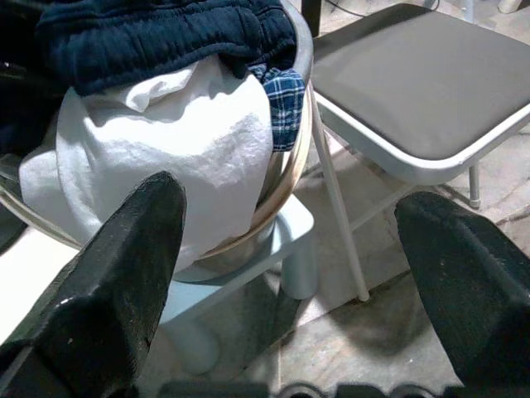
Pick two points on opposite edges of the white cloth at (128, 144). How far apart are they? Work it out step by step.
True size: about 14.5 cm
Edge pixels: (56, 124), (262, 181)
Size in pixels = sqrt((262 - 56)^2 + (181 - 124)^2) = 214 px
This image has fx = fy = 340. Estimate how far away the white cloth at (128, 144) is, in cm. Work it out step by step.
Depth = focal length * true size / size in pixels = 340 * 14.5 / 214 = 23.0 cm
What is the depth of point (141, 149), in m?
0.222
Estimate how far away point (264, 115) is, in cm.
25.1
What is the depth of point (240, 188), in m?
0.256
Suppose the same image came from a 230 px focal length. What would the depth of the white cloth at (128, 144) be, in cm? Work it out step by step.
Depth = focal length * true size / size in pixels = 230 * 14.5 / 214 = 15.6 cm
